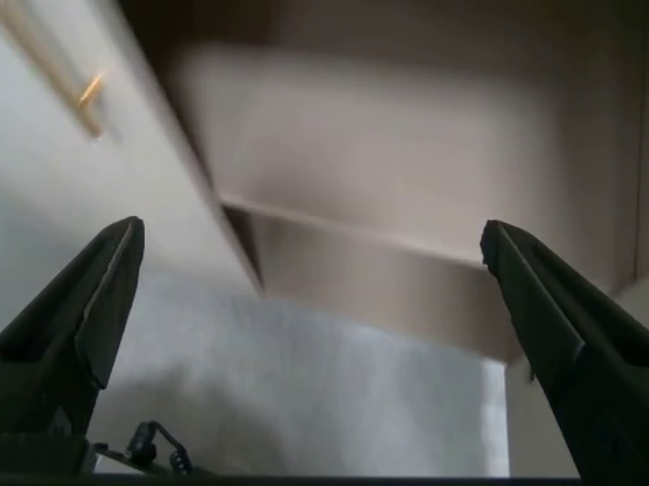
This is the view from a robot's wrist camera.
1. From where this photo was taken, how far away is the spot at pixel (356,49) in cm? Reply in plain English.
53.4 centimetres.
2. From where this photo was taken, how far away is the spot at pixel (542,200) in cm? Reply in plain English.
44.9 centimetres.
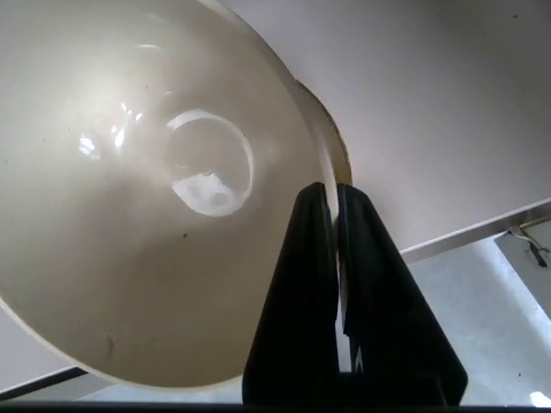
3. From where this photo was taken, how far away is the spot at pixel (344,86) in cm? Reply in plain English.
25.0 centimetres.
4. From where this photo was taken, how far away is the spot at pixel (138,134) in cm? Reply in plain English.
19.4 centimetres.
